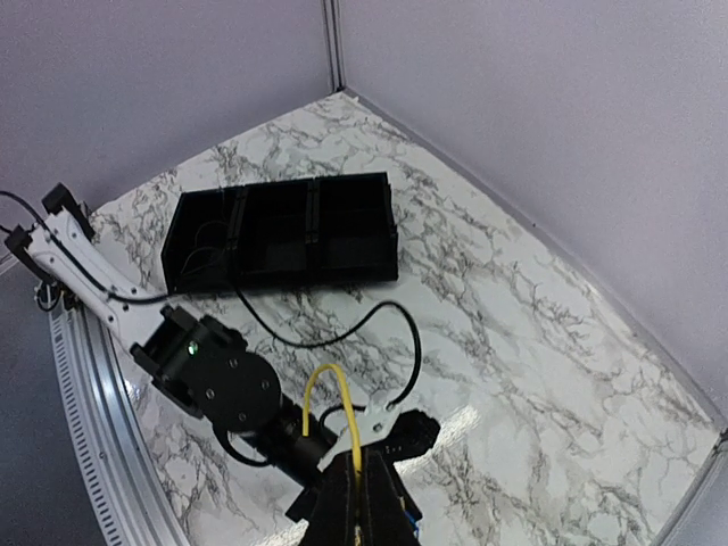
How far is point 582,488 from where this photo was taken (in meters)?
0.40

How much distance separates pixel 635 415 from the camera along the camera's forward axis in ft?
1.44

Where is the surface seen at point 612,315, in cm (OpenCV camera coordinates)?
(41.5, 7.4, 53.6)

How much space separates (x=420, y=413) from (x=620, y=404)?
40.8 centimetres

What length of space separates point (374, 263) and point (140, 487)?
0.47 metres

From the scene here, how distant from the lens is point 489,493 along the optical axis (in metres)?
0.41

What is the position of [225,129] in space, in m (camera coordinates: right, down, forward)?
(-0.326, -0.356, 0.915)

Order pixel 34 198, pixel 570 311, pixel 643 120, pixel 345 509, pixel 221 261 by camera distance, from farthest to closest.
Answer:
pixel 34 198 → pixel 221 261 → pixel 570 311 → pixel 643 120 → pixel 345 509

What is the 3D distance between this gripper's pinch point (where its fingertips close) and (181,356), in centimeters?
25.5

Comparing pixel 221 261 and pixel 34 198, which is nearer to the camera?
pixel 221 261

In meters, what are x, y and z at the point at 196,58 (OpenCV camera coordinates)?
(-0.355, -0.472, 0.742)

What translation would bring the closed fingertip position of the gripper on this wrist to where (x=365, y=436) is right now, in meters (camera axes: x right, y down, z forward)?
(0.006, 0.061, 0.157)

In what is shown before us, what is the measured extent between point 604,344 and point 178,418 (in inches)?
25.11

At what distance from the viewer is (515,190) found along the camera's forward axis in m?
0.67

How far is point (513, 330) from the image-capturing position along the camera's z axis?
53.9 centimetres

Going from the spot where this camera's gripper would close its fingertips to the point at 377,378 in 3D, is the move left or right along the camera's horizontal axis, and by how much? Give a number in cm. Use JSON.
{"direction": "right", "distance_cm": 2.9}

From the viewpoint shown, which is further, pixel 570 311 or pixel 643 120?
pixel 570 311

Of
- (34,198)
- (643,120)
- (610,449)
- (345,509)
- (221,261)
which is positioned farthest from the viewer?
(34,198)

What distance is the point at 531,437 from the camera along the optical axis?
44.5 centimetres

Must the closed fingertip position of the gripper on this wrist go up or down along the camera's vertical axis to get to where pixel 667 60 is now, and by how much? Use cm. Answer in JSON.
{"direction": "up", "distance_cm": 29.6}

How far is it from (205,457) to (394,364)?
0.29m

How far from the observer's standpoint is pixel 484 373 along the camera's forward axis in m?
0.51

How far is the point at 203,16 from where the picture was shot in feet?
2.24

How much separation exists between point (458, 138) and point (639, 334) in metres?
0.50

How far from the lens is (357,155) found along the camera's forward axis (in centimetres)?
78.9

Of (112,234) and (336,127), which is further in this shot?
(336,127)

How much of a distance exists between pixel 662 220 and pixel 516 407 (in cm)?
33.2
